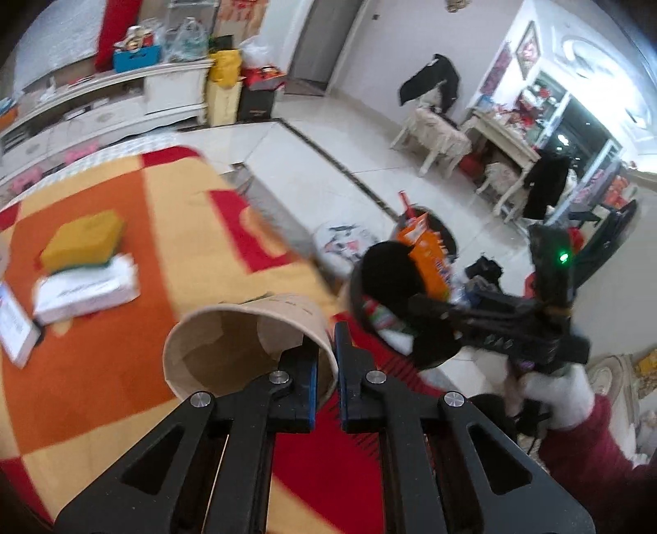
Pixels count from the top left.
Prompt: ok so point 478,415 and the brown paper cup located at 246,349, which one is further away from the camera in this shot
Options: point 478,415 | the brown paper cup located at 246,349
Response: the brown paper cup located at 246,349

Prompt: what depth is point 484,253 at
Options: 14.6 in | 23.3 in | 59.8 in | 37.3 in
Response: 59.8 in

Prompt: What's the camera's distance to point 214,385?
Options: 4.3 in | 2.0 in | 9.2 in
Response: 4.3 in

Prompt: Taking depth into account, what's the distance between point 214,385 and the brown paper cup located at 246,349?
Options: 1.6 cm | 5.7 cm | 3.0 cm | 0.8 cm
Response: 3.0 cm

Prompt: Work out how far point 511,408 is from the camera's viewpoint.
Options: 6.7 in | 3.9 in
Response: 6.7 in

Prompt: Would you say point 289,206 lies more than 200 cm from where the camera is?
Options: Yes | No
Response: No

